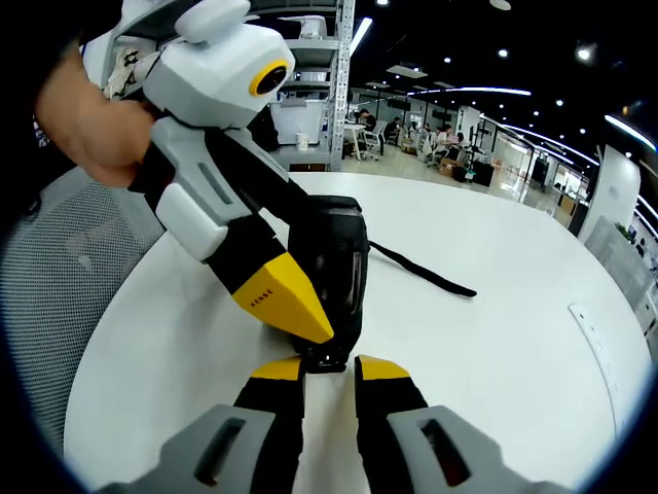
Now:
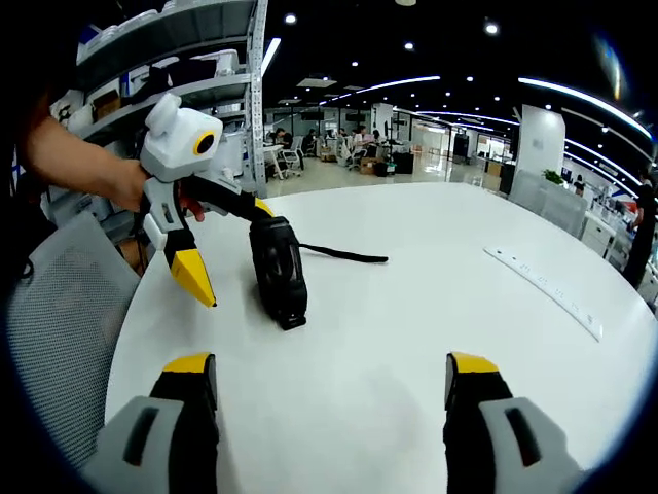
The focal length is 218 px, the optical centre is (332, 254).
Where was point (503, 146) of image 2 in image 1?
[579, 183]
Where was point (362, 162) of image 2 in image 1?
[442, 161]
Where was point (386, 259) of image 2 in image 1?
[472, 294]
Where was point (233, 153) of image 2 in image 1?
[312, 120]
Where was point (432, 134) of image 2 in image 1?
[514, 151]
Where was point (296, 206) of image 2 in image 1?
[371, 189]
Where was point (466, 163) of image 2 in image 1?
[541, 190]
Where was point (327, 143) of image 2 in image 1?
[410, 135]
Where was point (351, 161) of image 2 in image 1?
[431, 158]
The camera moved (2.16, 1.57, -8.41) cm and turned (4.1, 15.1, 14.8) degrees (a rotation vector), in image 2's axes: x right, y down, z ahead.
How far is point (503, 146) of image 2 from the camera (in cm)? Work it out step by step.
Same point in image 1: (579, 183)
Lens distortion: too large to triangulate
Depth ≈ 404.2 cm
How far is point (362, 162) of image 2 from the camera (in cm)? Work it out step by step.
Same point in image 1: (442, 161)
Lens distortion: too large to triangulate
Depth ≈ 449.3 cm
